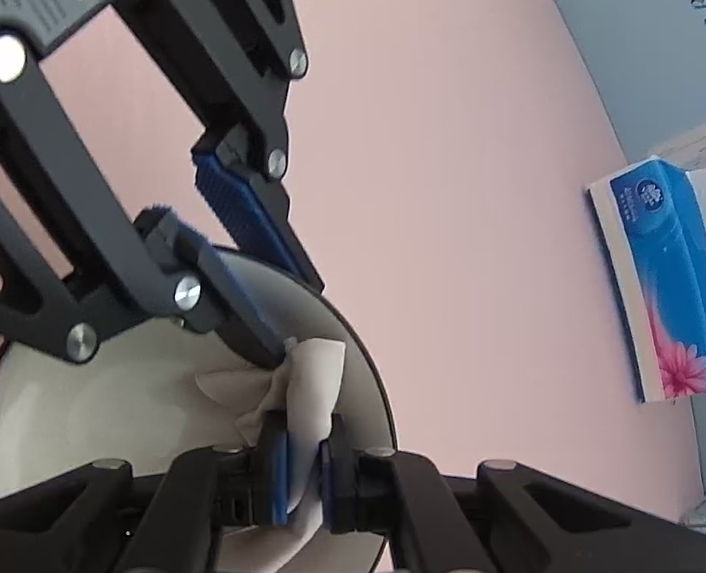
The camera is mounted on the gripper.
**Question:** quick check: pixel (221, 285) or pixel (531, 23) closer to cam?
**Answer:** pixel (221, 285)

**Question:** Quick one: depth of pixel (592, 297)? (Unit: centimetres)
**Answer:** 32.5

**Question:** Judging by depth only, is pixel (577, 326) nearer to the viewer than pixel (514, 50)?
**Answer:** yes

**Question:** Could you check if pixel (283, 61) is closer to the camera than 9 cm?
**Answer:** no

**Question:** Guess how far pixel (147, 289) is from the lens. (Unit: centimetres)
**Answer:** 10.4

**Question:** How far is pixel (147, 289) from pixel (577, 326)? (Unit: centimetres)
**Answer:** 26.9

